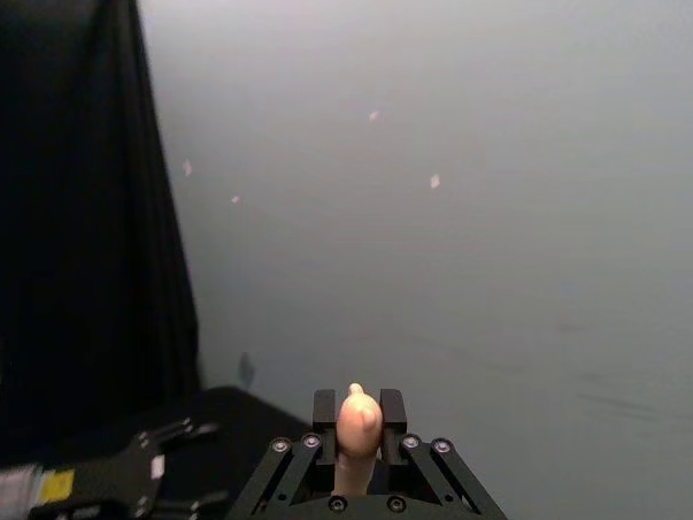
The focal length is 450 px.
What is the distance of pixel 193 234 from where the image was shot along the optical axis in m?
0.948

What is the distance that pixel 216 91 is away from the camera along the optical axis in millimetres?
780

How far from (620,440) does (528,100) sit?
29.5cm

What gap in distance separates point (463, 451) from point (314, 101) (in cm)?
46.4

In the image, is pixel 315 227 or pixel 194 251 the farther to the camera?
pixel 194 251

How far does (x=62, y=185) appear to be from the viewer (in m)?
0.904

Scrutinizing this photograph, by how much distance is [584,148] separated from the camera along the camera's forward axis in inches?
14.20

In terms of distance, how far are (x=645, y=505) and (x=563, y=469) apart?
0.211ft

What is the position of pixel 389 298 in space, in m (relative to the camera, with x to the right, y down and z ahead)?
(0.051, 0.047, 0.551)

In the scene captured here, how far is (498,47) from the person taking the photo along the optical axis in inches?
15.71

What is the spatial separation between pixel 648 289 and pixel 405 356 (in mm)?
273

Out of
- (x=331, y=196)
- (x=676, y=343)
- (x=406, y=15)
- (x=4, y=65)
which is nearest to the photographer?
(x=676, y=343)

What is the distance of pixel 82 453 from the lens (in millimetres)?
723

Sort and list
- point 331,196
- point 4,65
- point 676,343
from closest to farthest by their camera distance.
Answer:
1. point 676,343
2. point 331,196
3. point 4,65

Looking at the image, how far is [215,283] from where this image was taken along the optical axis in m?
0.906

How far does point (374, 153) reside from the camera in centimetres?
52.9

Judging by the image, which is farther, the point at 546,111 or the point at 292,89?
the point at 292,89

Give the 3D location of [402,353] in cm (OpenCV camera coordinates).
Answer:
(6.8, 11.3, 54.9)

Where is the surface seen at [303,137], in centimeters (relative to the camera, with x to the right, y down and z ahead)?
(-5.9, -16.9, 62.2)

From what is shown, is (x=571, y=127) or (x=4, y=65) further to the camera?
(x=4, y=65)

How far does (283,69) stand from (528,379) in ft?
1.656

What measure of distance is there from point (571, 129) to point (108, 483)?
0.477 metres

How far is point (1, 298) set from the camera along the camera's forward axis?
2.780ft
